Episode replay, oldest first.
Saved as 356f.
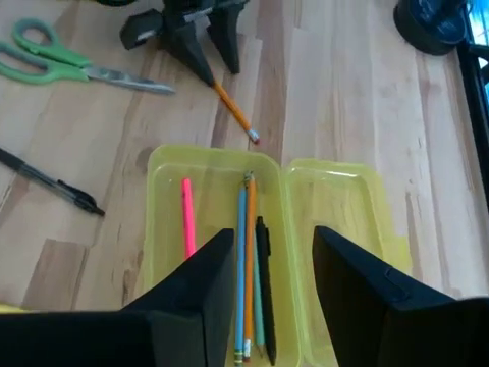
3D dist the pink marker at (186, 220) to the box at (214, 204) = 1.5 inches
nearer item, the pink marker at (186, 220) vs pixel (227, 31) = The pink marker at (186, 220)
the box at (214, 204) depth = 13.9 inches
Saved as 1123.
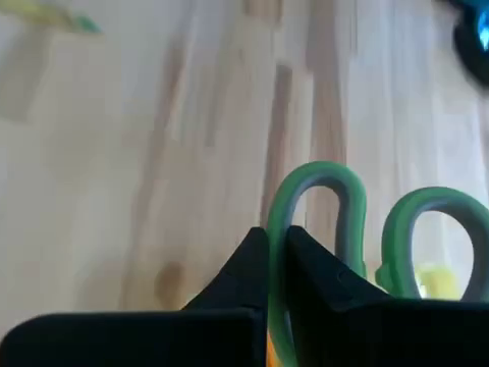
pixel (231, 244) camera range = 10.0 inches
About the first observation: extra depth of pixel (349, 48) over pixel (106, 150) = 6.6 inches
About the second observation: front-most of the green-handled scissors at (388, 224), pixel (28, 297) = The green-handled scissors at (388, 224)
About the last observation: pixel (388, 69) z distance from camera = 15.4 inches
